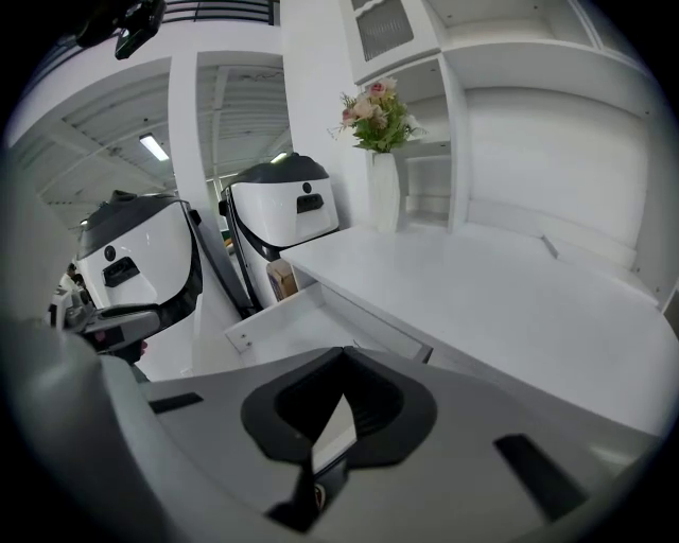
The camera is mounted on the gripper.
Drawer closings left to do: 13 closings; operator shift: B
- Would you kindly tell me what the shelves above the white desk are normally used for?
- They are normally used for storing or displaying items such as books and ornaments.
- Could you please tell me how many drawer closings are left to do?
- 13 closings
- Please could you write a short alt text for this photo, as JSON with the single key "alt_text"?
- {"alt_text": "Fisheye view over a gripper of a white desk with an open drawer, shelves and a vase of flowers"}
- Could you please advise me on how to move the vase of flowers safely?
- Hold the vase steadily by its body and keep it upright so that the flowers don't tip it over.
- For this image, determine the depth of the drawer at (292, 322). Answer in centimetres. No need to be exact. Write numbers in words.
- forty-four centimetres
